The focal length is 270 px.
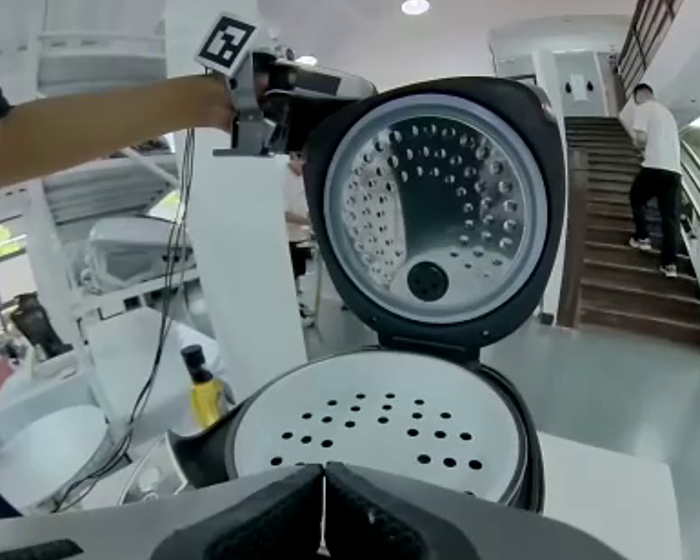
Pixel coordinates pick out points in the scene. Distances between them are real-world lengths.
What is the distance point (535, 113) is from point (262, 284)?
2.628 feet

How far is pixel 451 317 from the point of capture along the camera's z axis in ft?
0.958

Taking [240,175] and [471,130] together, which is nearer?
[471,130]

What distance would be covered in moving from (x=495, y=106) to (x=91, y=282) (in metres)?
1.082

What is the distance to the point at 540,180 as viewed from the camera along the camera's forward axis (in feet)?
0.721

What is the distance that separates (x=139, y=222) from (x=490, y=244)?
101.2 cm

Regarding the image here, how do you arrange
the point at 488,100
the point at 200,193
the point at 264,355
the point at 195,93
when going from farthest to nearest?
the point at 264,355 → the point at 200,193 → the point at 195,93 → the point at 488,100

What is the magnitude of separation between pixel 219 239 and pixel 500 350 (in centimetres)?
177.6

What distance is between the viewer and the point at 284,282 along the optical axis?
90.9 cm

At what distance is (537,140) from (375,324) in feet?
0.838

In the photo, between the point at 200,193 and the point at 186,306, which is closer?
the point at 200,193

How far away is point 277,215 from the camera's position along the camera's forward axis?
2.859ft

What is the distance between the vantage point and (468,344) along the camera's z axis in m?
0.284

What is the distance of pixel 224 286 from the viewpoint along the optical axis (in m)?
0.779

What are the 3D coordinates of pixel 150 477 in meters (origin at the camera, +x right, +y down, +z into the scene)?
(-0.125, 0.119, 0.116)

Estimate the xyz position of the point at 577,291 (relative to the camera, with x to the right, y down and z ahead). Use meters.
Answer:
(1.686, 0.021, 1.756)

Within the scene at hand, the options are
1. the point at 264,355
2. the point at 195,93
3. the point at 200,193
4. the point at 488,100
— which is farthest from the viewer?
the point at 264,355

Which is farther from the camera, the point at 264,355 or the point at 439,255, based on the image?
the point at 264,355

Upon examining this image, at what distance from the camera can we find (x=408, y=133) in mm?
264

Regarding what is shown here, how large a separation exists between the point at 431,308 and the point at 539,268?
0.118 m

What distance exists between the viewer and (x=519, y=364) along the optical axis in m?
1.491

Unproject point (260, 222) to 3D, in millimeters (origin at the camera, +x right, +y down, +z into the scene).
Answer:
(-274, -185, 836)

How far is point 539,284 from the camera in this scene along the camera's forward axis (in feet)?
0.789
